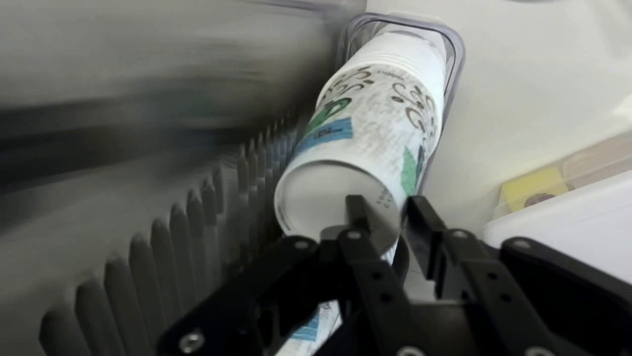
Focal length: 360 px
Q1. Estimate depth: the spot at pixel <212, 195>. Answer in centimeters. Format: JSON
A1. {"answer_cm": 18.9}

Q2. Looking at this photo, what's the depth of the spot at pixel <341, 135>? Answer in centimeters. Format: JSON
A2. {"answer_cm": 17.4}

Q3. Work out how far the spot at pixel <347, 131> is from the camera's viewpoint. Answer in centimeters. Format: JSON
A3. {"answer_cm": 17.7}

